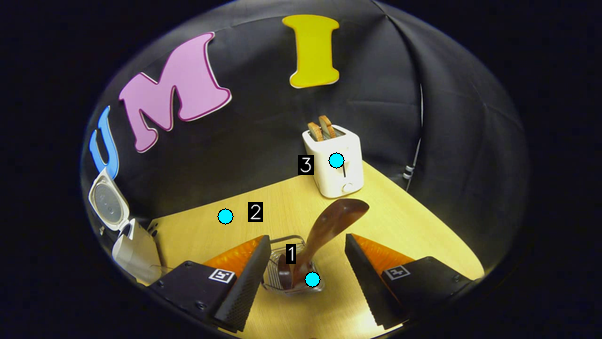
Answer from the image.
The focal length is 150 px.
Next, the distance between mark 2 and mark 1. 0.393 metres
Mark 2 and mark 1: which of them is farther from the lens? Mark 2
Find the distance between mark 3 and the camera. 0.348 metres
